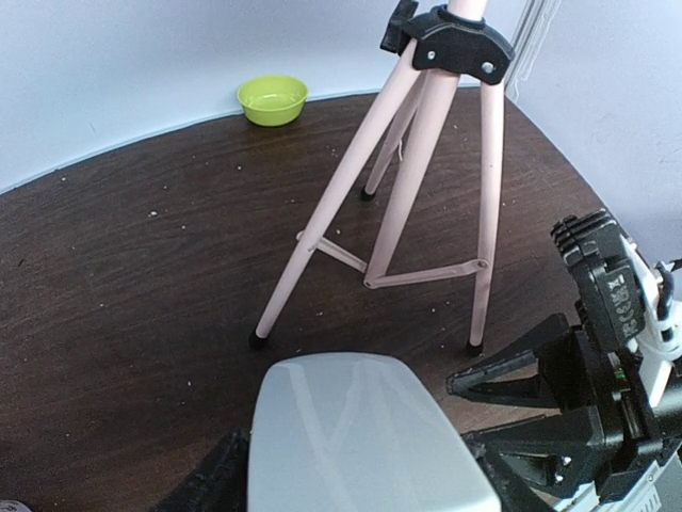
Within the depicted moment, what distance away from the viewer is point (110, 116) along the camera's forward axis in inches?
18.29

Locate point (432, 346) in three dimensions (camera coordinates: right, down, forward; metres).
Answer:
(0.091, 0.088, 0.386)

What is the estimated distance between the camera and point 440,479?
0.213ft

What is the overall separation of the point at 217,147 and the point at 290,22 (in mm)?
235

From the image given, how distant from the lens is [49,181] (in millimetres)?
440

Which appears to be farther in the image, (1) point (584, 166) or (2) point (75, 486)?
(1) point (584, 166)

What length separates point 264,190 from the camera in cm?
47.1

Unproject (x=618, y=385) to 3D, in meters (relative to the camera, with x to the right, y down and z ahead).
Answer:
(0.126, 0.056, 0.130)

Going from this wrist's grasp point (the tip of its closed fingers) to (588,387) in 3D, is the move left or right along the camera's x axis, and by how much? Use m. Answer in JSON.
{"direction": "right", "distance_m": 0.112}

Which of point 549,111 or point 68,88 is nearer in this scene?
point 68,88

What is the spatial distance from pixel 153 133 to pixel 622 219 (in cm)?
90.2

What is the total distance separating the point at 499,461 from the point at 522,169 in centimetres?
61.0

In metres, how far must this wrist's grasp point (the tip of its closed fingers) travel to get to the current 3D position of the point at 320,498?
0.035

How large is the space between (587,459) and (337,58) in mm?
652

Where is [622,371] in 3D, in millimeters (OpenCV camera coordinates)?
(132, 51, 135)

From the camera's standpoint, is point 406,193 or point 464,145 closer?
point 406,193

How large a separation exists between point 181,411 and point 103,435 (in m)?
0.097

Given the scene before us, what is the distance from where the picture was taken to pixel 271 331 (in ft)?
1.222

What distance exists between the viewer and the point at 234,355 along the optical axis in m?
0.354

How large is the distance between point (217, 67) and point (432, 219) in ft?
1.360

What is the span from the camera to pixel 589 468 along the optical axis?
0.396 feet

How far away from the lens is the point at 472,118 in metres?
0.632

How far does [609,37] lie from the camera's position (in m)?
0.469

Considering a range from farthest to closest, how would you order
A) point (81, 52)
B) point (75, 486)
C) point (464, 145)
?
point (464, 145) > point (81, 52) > point (75, 486)

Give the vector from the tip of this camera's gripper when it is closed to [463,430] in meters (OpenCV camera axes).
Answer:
(0.117, 0.119, 0.246)

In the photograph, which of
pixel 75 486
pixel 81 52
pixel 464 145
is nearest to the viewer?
pixel 75 486

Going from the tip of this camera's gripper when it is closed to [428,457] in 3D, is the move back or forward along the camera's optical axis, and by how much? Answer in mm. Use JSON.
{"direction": "back", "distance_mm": 20}
